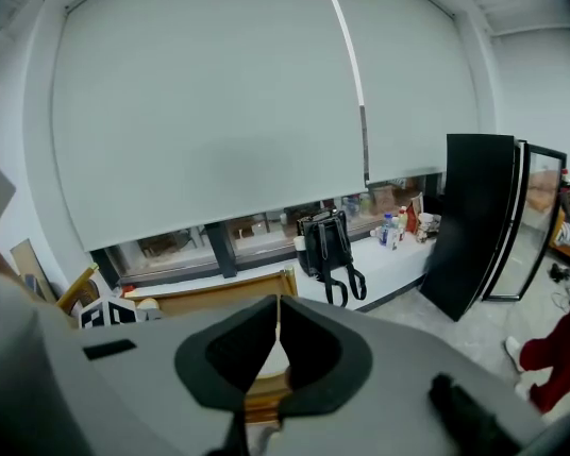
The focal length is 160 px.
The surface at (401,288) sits 1002 mm from the camera.
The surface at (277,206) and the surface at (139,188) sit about 667 mm from each other.
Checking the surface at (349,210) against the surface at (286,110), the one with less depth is the surface at (286,110).
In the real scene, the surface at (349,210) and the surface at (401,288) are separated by 707 mm, point to point.
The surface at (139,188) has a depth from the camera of 578 mm.
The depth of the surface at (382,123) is 726 mm.
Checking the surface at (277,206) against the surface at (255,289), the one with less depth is the surface at (255,289).
